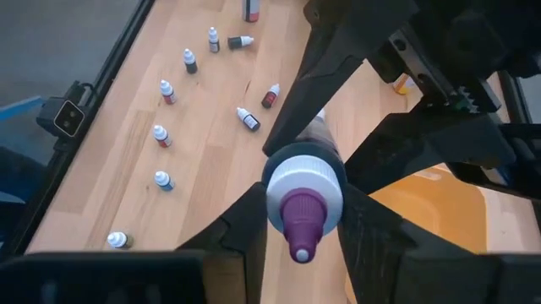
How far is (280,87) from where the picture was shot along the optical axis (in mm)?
492

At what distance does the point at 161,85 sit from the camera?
0.43 metres

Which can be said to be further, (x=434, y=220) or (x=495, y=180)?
(x=434, y=220)

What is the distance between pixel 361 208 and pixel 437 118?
7.6 centimetres

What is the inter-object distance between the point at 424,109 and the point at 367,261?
0.336ft

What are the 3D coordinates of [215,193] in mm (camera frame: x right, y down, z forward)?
(-80, 63, 402)

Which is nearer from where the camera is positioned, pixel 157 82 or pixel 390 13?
pixel 390 13

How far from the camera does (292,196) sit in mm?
89

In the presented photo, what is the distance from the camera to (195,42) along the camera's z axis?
0.52 meters

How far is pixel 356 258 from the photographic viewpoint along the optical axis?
0.260ft

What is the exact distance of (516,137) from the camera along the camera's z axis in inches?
5.01

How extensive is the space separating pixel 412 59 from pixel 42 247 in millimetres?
464

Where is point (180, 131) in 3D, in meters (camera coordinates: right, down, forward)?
(-0.144, -0.032, 0.442)

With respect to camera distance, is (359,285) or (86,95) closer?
(359,285)

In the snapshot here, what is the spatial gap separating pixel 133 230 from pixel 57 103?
0.21 m

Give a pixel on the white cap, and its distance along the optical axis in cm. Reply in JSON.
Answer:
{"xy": [283, 182], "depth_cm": 9.2}

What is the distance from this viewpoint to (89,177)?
1.313 feet

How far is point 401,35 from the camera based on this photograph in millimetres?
122
